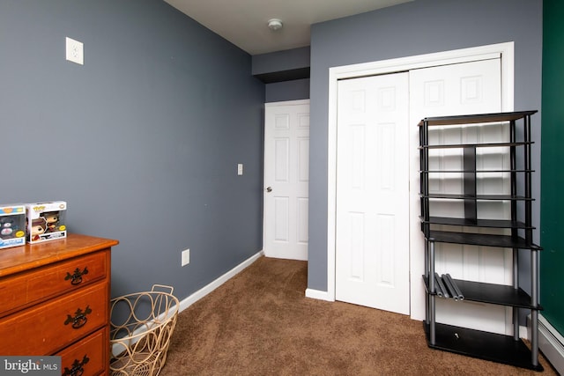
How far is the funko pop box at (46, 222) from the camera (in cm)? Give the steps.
Edges: (46, 202), (46, 241)
Real size ≈ 17.7 cm
Size in the image = 241 - 202 = 39 px
Focal length ≈ 260 px
Depth = focal length * real size / size in the image = 260 * 17.7 / 39 = 118.0 cm
